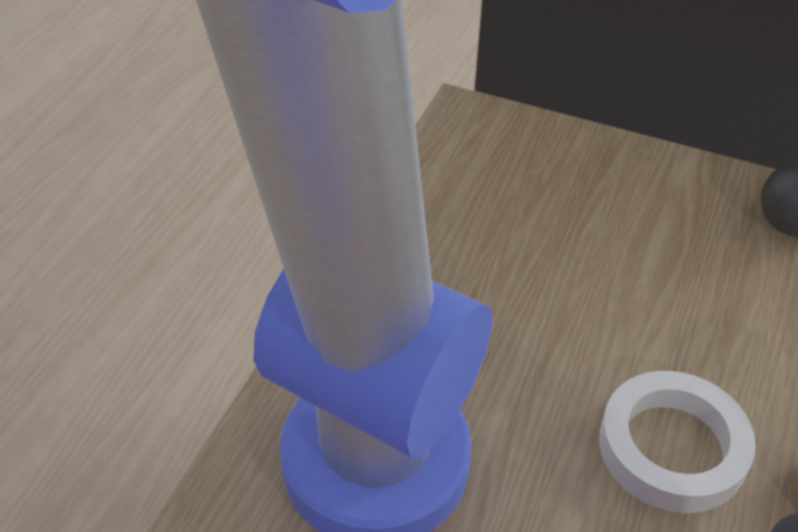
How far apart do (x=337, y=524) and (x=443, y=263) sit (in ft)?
0.947

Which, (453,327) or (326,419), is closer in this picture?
(453,327)

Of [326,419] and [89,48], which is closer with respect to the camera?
[326,419]

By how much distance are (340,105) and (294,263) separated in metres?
0.127

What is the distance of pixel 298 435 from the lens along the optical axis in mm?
718

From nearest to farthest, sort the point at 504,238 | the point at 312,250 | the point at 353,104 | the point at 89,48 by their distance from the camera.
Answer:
the point at 353,104 < the point at 312,250 < the point at 504,238 < the point at 89,48

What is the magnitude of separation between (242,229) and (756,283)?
4.384 ft

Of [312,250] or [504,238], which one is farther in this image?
[504,238]

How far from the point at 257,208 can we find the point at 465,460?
1.446 m

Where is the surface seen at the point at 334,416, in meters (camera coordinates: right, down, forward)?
(-0.042, 0.099, 0.643)

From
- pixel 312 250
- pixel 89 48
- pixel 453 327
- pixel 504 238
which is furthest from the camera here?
pixel 89 48

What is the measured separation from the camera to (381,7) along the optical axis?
34.3 centimetres

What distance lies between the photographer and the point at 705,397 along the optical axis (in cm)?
75.9

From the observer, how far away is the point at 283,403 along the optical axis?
780mm

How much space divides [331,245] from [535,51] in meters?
0.775

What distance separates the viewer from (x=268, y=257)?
1.987 meters

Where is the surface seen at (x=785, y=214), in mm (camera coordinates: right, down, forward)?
(346, -46, 879)

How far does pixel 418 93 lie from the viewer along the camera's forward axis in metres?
2.370

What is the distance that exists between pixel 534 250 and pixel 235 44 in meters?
0.559

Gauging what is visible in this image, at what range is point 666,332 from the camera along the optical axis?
835mm

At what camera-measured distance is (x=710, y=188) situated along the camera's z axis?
0.962 meters

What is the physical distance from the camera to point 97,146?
87.32 inches

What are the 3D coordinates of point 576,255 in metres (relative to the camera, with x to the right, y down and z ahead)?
(0.162, -0.009, 0.896)
